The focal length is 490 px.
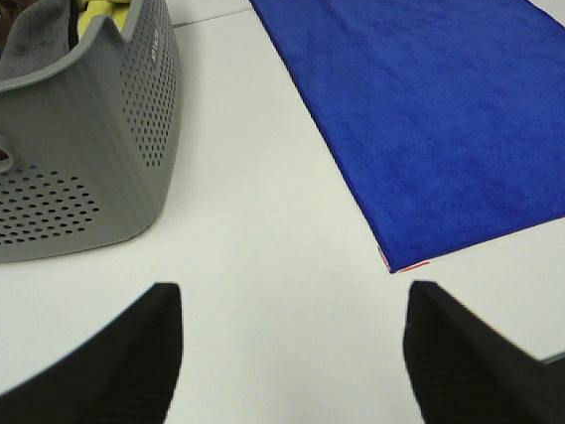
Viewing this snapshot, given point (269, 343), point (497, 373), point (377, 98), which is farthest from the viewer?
point (377, 98)

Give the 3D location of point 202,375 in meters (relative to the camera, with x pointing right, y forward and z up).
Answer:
(-0.059, 0.373, -0.121)

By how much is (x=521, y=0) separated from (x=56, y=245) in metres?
0.618

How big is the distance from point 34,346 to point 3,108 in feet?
0.654

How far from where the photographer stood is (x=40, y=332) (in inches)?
16.15

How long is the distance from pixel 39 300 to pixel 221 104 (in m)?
0.275

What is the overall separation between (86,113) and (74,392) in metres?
0.290

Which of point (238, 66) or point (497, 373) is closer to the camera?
point (497, 373)

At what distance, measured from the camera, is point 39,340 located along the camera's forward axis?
0.406m

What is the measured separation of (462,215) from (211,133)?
0.273m

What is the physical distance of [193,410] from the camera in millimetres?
358

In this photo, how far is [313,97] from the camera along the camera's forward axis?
548mm

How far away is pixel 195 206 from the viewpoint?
1.552 feet

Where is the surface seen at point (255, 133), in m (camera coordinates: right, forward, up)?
(-0.029, 0.527, 0.085)

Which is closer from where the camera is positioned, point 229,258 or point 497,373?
point 497,373

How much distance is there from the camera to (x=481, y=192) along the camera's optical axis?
0.446m

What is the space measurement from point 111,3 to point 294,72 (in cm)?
21.3

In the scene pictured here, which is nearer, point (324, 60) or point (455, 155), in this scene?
point (455, 155)

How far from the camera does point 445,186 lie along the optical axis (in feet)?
1.488

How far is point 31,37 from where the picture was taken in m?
0.454

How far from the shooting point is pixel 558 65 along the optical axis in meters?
0.539

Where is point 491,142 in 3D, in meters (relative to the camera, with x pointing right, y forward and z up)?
(0.206, 0.481, 0.069)

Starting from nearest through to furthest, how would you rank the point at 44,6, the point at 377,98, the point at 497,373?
the point at 497,373 → the point at 44,6 → the point at 377,98
